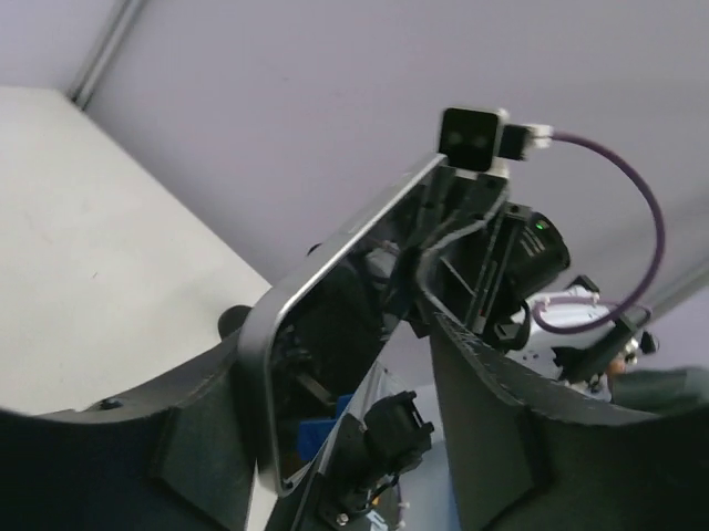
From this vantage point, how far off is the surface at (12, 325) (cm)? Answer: 42.8
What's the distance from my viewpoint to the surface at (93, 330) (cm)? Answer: 48.8
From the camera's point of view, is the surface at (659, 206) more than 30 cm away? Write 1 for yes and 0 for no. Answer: 1
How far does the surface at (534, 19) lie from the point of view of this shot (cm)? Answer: 66.5
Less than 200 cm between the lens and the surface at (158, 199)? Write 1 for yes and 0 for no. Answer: 1
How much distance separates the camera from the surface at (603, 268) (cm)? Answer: 76.2
